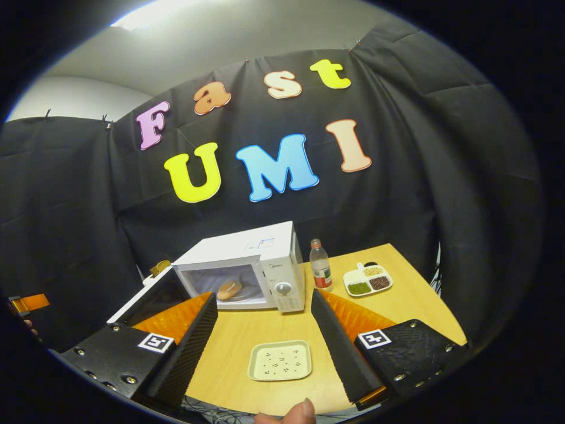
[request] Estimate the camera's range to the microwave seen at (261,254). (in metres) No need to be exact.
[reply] 0.48
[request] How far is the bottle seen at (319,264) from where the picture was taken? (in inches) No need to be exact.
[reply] 22
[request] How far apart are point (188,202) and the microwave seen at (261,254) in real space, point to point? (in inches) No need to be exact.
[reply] 25
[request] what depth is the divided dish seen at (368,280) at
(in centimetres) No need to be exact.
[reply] 54
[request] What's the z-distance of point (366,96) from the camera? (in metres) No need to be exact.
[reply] 0.76
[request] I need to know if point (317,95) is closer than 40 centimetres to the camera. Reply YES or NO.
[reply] NO
